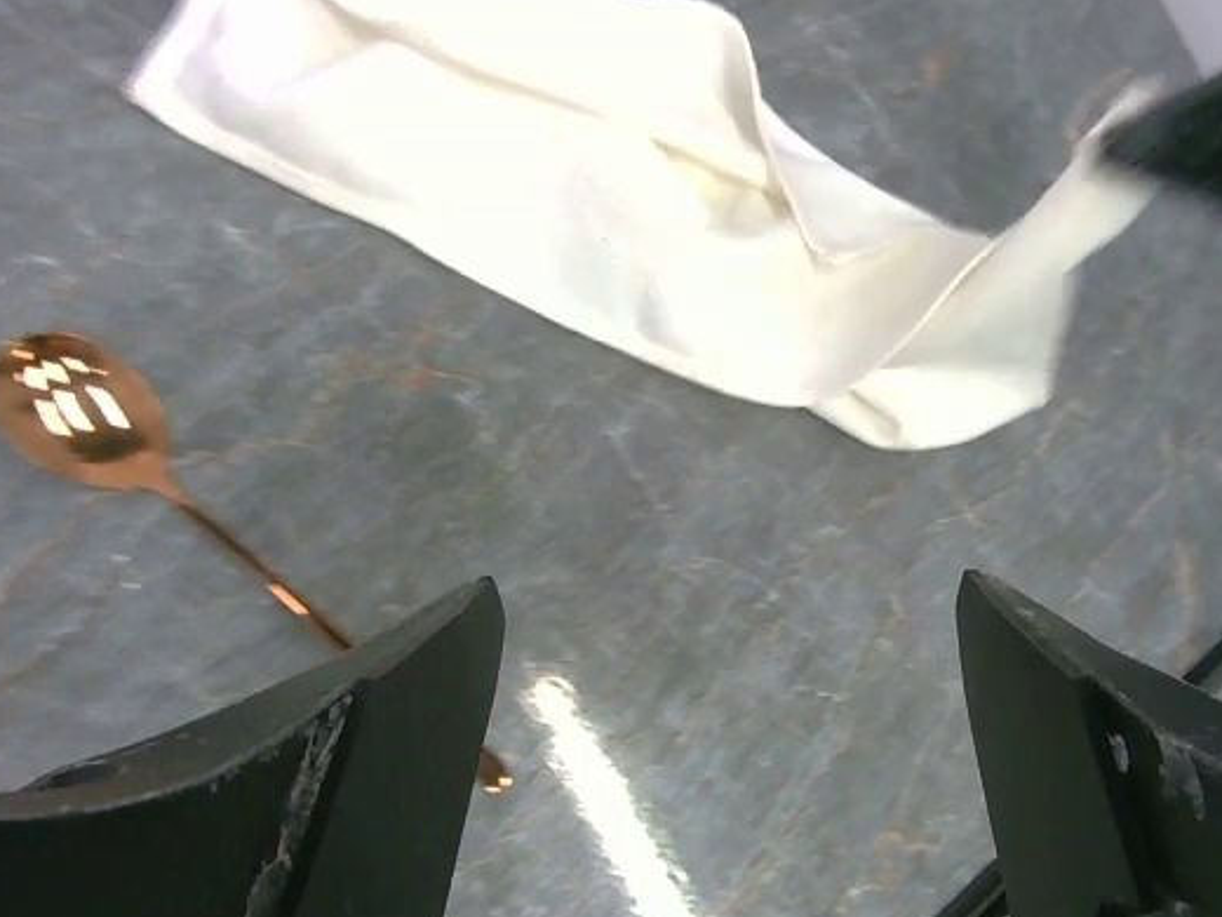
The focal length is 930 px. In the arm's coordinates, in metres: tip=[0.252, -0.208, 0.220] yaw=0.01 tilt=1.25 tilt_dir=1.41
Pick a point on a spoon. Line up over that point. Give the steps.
Spoon: pixel (74, 410)
Going straight down, the gripper lands at: (471, 710)
Gap right in the picture: about -0.131 m
Gap up in the picture: about 0.082 m
Picture right, in the arm's axes = (cos(yaw), sin(yaw)) = (cos(0.01), sin(0.01)) = (1.000, 0.010)
Picture up, in the arm's axes = (-sin(yaw), cos(yaw)) = (-0.010, 1.000)
Move = gap right * picture right + gap up * picture up = -0.131 * (1.000, 0.010) + 0.082 * (-0.010, 1.000) = (-0.132, 0.081) m
New position = tip + move = (0.252, -0.208) + (-0.132, 0.081) = (0.120, -0.127) m
Distance to move = sqrt((-0.132)^2 + 0.081^2) = 0.155 m
Already lined up (within 0.02 m)? 0.155 >= 0.02, so no
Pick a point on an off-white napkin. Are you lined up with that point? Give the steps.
Off-white napkin: pixel (445, 81)
Going straight down, the gripper lands at: (471, 710)
Gap right in the picture: about -0.034 m
Gap up in the picture: about 0.259 m
Picture right, in the arm's axes = (cos(yaw), sin(yaw)) = (cos(0.01), sin(0.01)) = (1.000, 0.010)
Picture up, in the arm's axes = (-sin(yaw), cos(yaw)) = (-0.010, 1.000)
Move = gap right * picture right + gap up * picture up = -0.034 * (1.000, 0.010) + 0.259 * (-0.010, 1.000) = (-0.037, 0.259) m
New position = tip + move = (0.252, -0.208) + (-0.037, 0.259) = (0.215, 0.051) m
Distance to move = sqrt((-0.037)^2 + 0.259^2) = 0.262 m
Lined up (within 0.02 m)? 0.262 >= 0.02, so no
